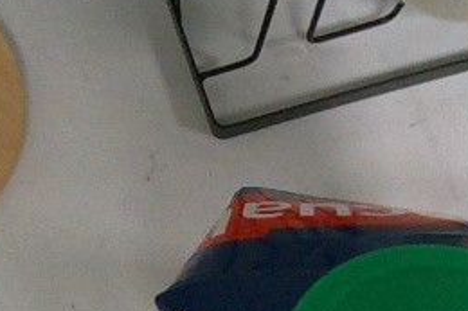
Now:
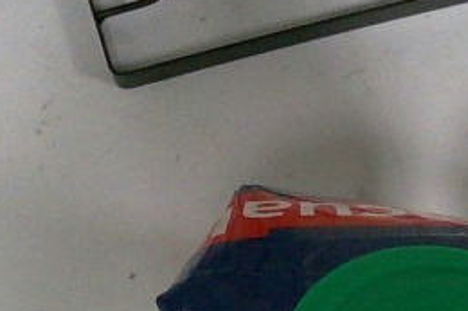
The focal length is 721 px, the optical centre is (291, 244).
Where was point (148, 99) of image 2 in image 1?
[242, 148]
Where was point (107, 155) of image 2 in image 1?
[208, 198]
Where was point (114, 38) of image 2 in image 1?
[213, 95]
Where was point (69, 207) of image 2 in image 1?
[178, 245]
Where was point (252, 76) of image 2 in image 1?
[331, 127]
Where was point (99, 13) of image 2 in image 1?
[201, 73]
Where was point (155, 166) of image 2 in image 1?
hidden
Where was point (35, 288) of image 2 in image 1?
out of view
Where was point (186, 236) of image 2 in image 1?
hidden
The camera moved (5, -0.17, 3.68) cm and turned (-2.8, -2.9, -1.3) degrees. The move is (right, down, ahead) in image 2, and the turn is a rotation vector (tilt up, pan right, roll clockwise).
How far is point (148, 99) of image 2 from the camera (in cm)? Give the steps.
Same point in image 1: (242, 148)
Lens distortion: small
With the camera's turn undone = (242, 148) rotated by (2.8, 2.9, 1.3) degrees = (281, 111)
Disparity in x = 281 − 148 = 133 px
Pixels from centre = 281 − 291 = -10 px
Depth = (focal length × move right − pixels from centre × move ahead) / disparity = (721 × 5 − (-10) × 3.68) / 133 = (3605 − (-36.8)) / 133 = 3641.8 / 133 = 27.4 cm
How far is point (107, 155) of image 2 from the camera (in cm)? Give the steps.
Same point in image 1: (208, 198)
Lens distortion: small
With the camera's turn undone = (208, 198) rotated by (2.8, 2.9, 1.3) degrees = (246, 161)
Disparity in x = 246 − 107 = 139 px
Pixels from centre = 246 − 291 = -45 px
Depth = (focal length × move right − pixels from centre × move ahead) / disparity = (721 × 5 − (-45) × 3.68) / 139 = (3605 − (-165.6)) / 139 = 3770.6 / 139 = 27.1 cm
